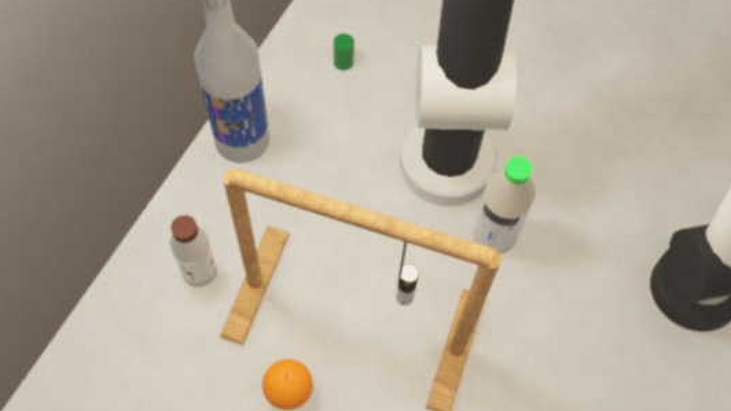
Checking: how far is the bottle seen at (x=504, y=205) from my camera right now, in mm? 1023 mm
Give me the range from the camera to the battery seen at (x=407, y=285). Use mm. 928 mm
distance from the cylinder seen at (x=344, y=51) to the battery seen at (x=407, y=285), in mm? 424 mm
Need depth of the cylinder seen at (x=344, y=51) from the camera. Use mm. 1221 mm
